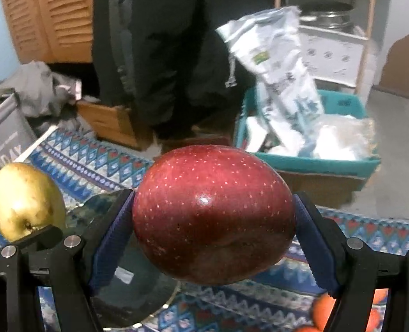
What distance separates the pear at pixel (x=27, y=201) from the camera?
A) 1.2 inches B) 0.6 inches C) 2.4 inches D) 4.8 inches

D

Hey, which is nearer the camera, the teal bin at pixel (x=314, y=161) or the red apple at pixel (x=214, y=211)?
A) the red apple B) the teal bin

A

the camera and the spot at (x=142, y=136) less than 30 inches apart?
A) No B) Yes

A

Could you tell me how far apart the teal bin at pixel (x=314, y=161) and the red apple at pixel (x=214, y=211) really are?
A) 18.6 inches B) 34.2 inches C) 62.9 inches

A

The pear at pixel (x=27, y=201) and the spot at (x=386, y=44): distance?
A) 717.8 inches B) 328.0 inches C) 68.5 inches D) 149.9 inches

C

